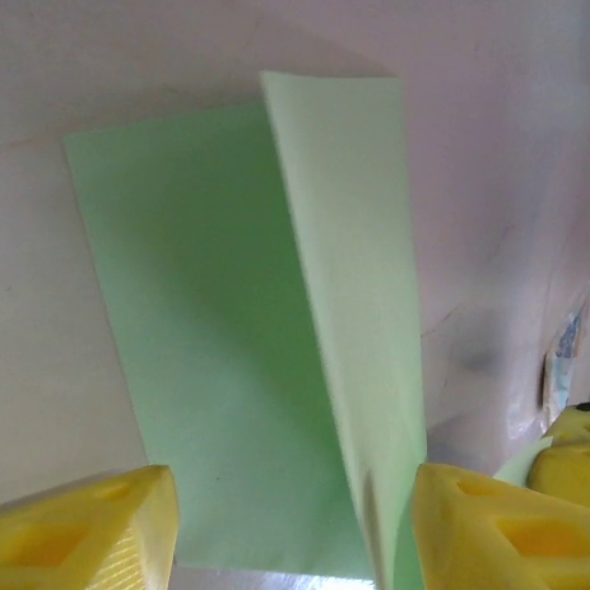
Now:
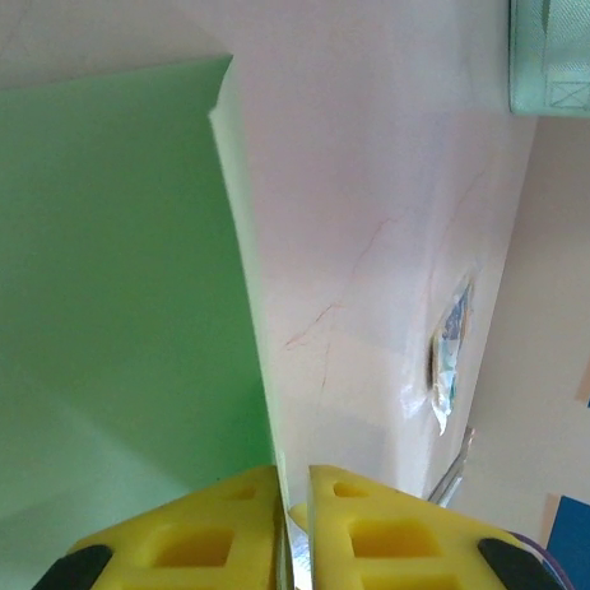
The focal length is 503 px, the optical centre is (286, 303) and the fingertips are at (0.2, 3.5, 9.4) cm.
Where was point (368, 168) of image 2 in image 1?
[499, 177]
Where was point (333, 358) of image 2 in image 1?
[454, 360]
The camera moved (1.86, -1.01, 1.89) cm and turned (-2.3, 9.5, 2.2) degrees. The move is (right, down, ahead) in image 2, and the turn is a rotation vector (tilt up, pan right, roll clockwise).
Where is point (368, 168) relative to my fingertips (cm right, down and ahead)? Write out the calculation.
In image 1: (499, 177)
Lens distortion: small
Corrected for the turn = (499, 177) rotated by (2.3, -9.5, -2.2) degrees = (403, 156)
Parallax in x = 403 − 368 = 35 px
Pixels from centre = 403 − 286 = 117 px
Depth = (focal length × move right − pixels from centre × move ahead) / parallax = (503 × 1.86 − 117 × 1.89) / 35 = (935.58 − 221.13) / 35 = 714.45 / 35 = 20.4 cm
Right of the camera = (x − centre x) × depth / focal length = (368 − 286) × 20.4 / 503 = 3.3 cm
Down from the camera = (y − centre y) × depth / focal length = (168 − 303) × 20.4 / 503 = -5.5 cm
Offset = (right, down, depth) − fingertips = (3.3, -5.5, 20.4) − (0.2, 3.5, 9.4) = (3.1, -9.0, 11.0) cm
Between the fingers? no
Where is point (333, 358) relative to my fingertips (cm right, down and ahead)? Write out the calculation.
In image 1: (454, 360)
Lens distortion: small
Corrected for the turn = (454, 360) rotated by (2.3, -9.5, -2.2) degrees = (367, 333)
Parallax in x = 367 − 333 = 34 px
Pixels from centre = 367 − 286 = 81 px
Depth = (focal length × move right − pixels from centre × move ahead) / parallax = (503 × 1.86 − 81 × 1.89) / 34 = (935.58 − 153.09) / 34 = 782.49 / 34 = 23.0 cm
Right of the camera = (x − centre x) × depth / focal length = (333 − 286) × 23.0 / 503 = 2.1 cm
Down from the camera = (y − centre y) × depth / focal length = (358 − 303) × 23.0 / 503 = 2.5 cm
Offset = (right, down, depth) − fingertips = (2.1, 2.5, 23.0) − (0.2, 3.5, 9.4) = (1.9, -1.0, 13.6) cm
Between the fingers? no
